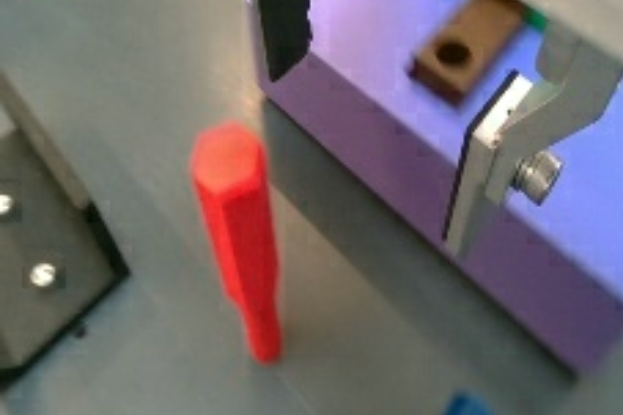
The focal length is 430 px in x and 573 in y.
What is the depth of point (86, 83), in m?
0.296
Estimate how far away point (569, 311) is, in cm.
18.7
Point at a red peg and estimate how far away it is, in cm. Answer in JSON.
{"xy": [229, 169], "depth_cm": 12.9}
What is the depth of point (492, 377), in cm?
20.6
